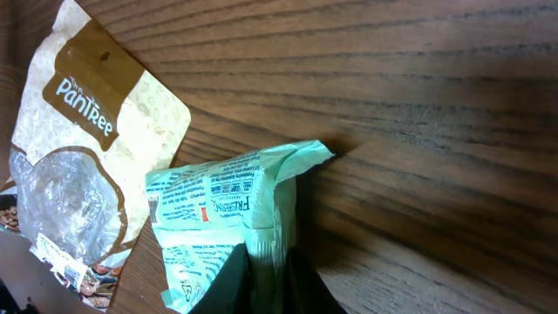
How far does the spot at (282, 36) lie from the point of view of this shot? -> 11.2 centimeters
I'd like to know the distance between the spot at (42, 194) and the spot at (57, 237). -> 3.7 centimeters
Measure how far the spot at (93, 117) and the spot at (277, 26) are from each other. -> 14.3 centimeters
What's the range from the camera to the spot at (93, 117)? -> 18.4 centimeters
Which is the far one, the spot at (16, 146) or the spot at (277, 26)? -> the spot at (16, 146)
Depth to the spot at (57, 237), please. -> 22.2 centimeters
